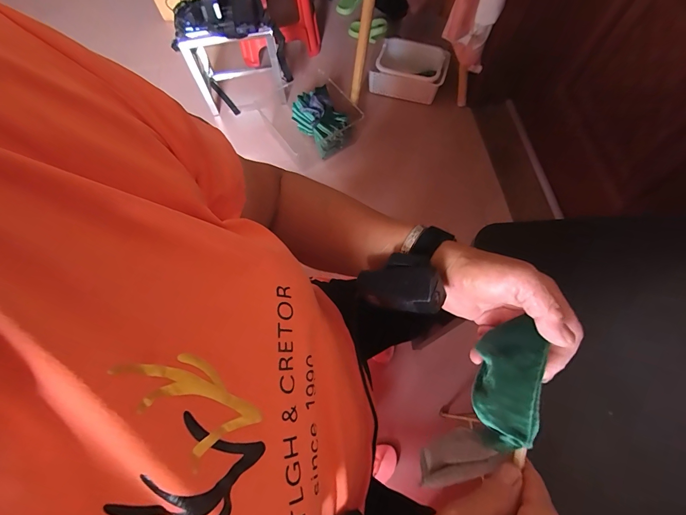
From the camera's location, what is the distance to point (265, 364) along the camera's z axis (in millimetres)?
204

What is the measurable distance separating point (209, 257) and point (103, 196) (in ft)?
0.19

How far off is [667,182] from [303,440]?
1.14 m

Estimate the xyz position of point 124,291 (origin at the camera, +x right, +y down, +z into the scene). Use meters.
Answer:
(-0.102, 0.016, 0.158)

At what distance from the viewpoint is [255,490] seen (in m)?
0.17

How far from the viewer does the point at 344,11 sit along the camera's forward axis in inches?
64.76

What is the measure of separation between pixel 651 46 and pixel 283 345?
1285 millimetres

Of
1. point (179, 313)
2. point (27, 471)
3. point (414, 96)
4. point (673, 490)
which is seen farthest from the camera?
point (414, 96)

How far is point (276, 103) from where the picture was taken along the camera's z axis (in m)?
1.41

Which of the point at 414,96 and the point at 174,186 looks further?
the point at 414,96

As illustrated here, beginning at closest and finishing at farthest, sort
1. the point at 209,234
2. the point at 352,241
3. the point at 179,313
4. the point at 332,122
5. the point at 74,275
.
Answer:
the point at 74,275, the point at 179,313, the point at 209,234, the point at 352,241, the point at 332,122

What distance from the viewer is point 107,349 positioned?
145mm

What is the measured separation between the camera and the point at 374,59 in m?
1.46

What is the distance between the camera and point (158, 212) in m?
0.18

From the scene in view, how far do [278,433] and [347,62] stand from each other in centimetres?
193.6

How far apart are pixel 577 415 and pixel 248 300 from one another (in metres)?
0.59

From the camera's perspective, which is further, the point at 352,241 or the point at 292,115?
the point at 292,115

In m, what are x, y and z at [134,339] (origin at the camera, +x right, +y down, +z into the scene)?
(-0.096, 0.038, 0.155)

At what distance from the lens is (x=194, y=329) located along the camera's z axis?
179 mm

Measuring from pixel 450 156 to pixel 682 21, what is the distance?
733 millimetres

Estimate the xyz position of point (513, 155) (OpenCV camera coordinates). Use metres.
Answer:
(0.700, -0.419, 1.389)

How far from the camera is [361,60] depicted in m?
1.24

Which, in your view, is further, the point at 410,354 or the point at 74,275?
the point at 410,354
